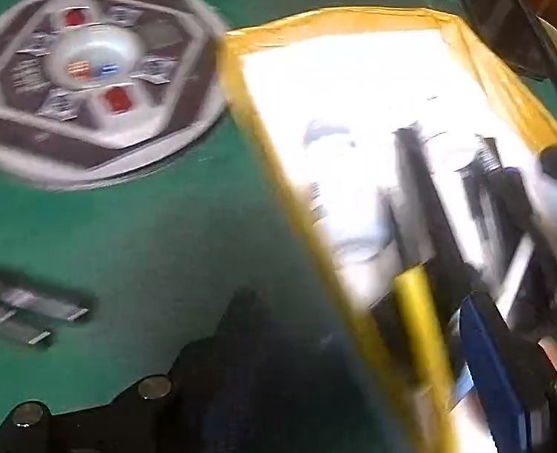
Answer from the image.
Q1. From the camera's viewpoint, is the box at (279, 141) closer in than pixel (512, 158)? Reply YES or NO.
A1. YES

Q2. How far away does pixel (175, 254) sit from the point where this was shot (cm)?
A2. 21.6

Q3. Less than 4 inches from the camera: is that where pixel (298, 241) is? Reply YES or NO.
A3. NO

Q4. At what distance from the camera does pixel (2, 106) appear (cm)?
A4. 23.2

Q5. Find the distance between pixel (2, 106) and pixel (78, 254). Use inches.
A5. 4.4

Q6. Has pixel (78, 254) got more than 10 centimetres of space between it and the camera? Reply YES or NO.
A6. YES

